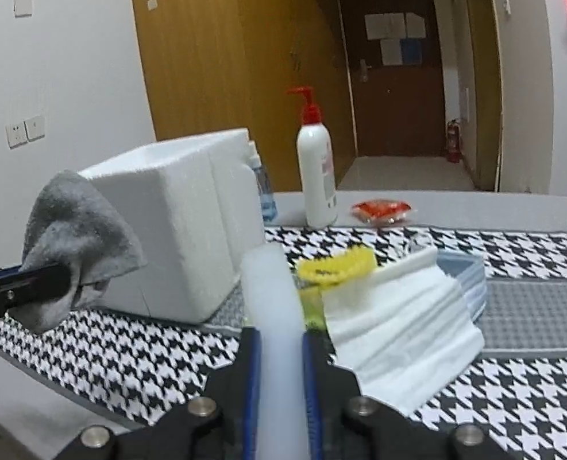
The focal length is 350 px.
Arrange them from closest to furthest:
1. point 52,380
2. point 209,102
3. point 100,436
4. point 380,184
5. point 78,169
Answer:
point 100,436
point 52,380
point 78,169
point 209,102
point 380,184

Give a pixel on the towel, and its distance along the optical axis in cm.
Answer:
[401,323], 24.8 cm

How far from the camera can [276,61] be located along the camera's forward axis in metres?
1.76

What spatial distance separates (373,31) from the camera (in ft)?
10.83

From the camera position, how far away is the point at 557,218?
424 mm

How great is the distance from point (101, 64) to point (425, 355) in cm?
168.4

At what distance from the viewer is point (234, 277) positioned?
386 millimetres

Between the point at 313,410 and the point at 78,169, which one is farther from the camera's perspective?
the point at 78,169

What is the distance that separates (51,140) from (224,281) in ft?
4.05

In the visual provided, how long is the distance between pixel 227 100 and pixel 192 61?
0.27 metres

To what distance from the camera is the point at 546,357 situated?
215mm

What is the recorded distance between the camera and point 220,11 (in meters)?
1.35

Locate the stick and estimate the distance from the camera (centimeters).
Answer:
(276, 334), 12.3 centimeters

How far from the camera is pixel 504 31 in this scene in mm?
1395

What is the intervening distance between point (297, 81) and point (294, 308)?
2175 millimetres

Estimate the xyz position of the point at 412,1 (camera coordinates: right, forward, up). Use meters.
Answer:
(1.372, 2.994, 2.460)

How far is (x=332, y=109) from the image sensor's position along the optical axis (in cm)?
296.8

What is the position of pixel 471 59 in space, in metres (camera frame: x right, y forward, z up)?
(1.541, 2.357, 1.427)

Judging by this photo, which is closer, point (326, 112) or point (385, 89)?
point (326, 112)
